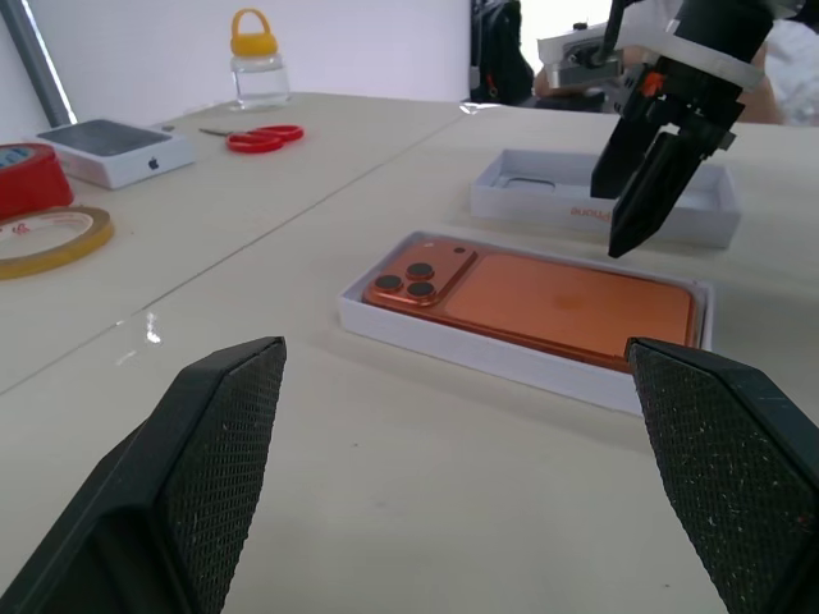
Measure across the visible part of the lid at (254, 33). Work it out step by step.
Physical size ≈ 5.2 cm
Opposite edges: (232, 33), (271, 33)
Size in pixels = 271 - 232 = 39 px
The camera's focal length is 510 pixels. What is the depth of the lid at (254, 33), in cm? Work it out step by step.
Distance = focal length · physical size / size in pixels = 510 · 5.2 / 39 = 68.0 cm
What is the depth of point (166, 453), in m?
0.061
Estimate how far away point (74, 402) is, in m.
0.232
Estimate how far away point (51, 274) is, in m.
0.338
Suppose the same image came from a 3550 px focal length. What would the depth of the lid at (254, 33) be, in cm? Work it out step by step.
Distance = focal length · physical size / size in pixels = 3550 · 5.2 / 39 = 473.3 cm
